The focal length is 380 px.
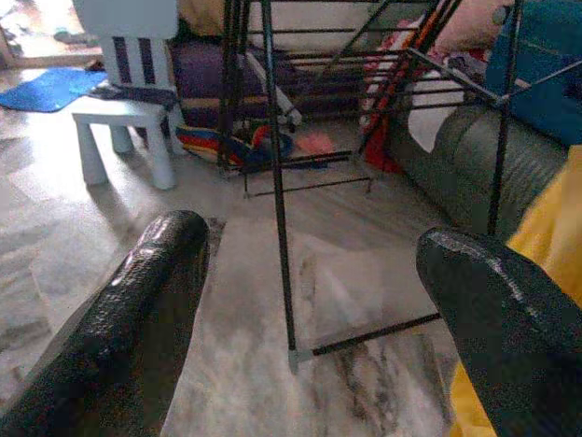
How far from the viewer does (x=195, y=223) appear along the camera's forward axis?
9.6cm

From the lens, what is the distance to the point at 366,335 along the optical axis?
90.3 cm

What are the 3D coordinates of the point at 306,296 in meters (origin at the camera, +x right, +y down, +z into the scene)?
(0.040, 0.207, 1.005)

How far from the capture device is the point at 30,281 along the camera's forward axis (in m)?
1.01

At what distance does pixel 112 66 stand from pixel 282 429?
124.9 cm

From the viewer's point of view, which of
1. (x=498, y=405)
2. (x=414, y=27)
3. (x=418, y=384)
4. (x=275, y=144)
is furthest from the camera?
(x=414, y=27)

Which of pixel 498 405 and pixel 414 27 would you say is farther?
pixel 414 27

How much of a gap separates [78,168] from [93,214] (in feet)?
0.93

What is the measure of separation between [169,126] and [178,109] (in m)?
0.07

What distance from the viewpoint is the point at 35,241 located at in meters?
1.12

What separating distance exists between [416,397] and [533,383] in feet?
2.85

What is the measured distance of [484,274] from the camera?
76 millimetres

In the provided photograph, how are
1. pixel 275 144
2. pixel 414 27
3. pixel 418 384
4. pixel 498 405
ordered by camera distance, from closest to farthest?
pixel 498 405
pixel 275 144
pixel 418 384
pixel 414 27

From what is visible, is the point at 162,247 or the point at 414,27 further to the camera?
the point at 414,27

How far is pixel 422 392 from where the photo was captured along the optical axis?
82.7 centimetres

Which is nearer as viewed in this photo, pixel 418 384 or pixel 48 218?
pixel 418 384

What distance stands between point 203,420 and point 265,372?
158mm

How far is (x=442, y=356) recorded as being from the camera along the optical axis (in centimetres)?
88.7

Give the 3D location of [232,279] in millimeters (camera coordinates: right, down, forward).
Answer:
(-159, 166, 1033)

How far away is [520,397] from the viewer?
0.06 meters

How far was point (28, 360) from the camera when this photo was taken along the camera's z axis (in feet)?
2.79

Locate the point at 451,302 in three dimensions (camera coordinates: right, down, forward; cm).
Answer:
(3.7, 1.9, 8.8)

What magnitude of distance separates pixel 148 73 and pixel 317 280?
3.029 ft
